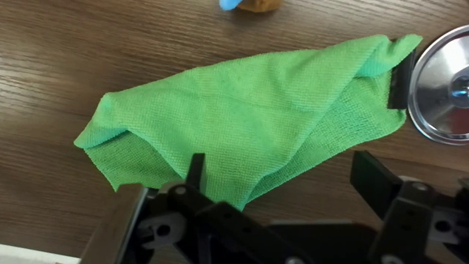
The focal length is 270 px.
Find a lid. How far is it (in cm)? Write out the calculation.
Position in the image: (434, 92)
Edge pixels: (438, 39), (438, 142)
Size in pixels = 142 - 39 = 103 px
Physical size ≈ 8.9 cm
Distance from the camera = focal length * physical size / size in pixels = 270 * 8.9 / 103 = 23.3 cm
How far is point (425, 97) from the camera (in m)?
0.231
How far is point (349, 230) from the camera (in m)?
0.093
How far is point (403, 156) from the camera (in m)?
0.250
